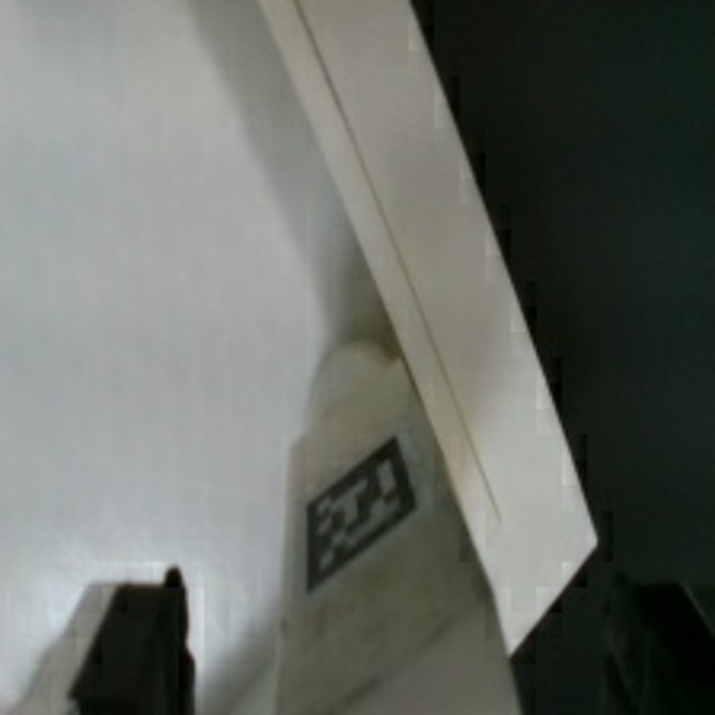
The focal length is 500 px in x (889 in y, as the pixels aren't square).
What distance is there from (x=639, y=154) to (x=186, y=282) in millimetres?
137

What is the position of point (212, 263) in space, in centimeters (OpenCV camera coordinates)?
(-4.3, -1.4, 14.4)

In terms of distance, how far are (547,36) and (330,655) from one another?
0.394 feet

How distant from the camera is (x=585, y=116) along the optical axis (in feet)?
0.494

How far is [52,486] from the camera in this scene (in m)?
0.148

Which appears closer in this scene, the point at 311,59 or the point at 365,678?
the point at 365,678

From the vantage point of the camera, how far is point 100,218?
0.139 m

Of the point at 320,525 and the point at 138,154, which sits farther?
the point at 138,154

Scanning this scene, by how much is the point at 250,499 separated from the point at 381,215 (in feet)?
0.223

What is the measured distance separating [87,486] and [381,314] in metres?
0.091

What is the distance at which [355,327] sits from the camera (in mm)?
151

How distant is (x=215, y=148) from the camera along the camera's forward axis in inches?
5.51

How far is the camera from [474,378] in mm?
129

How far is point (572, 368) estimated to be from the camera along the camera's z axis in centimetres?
16.1

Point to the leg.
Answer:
(362, 512)

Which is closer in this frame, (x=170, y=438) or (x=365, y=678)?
(x=365, y=678)

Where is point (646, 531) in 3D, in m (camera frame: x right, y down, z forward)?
(0.096, 0.034, 0.172)

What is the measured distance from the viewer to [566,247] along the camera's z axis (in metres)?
0.155
